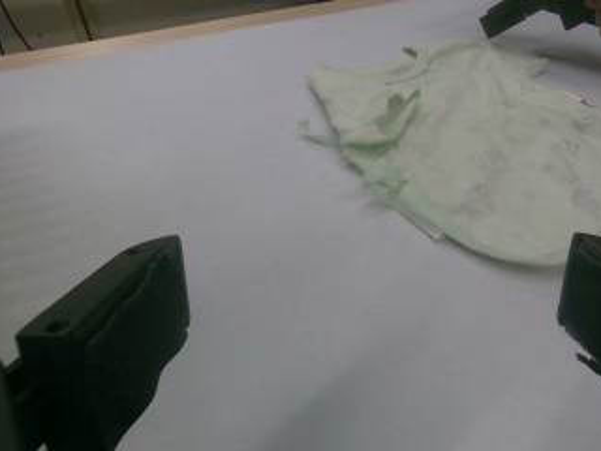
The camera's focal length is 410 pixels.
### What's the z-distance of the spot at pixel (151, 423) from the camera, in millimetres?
144 millimetres

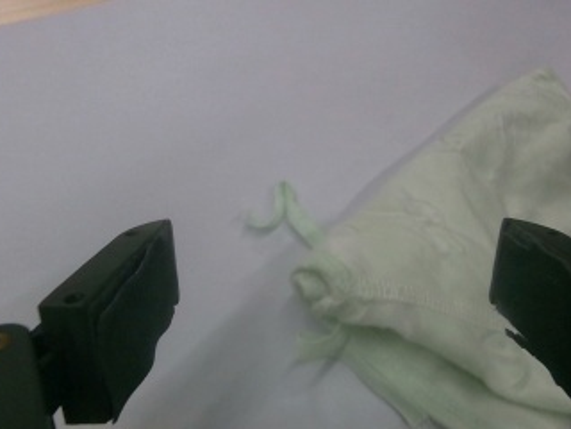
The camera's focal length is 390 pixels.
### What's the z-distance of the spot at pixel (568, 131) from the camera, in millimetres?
221 millimetres

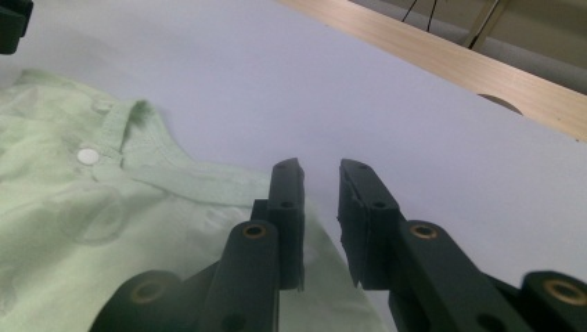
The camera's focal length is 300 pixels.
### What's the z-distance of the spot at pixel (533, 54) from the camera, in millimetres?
1094 millimetres

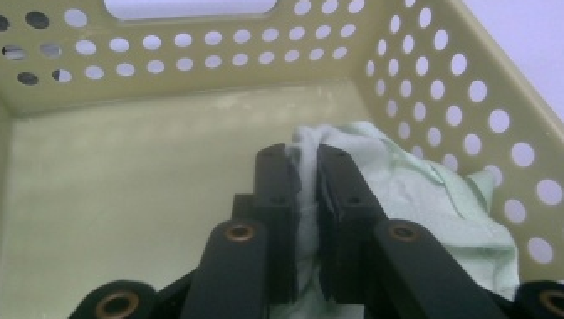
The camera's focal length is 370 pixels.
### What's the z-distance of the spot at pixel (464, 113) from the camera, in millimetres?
155 millimetres

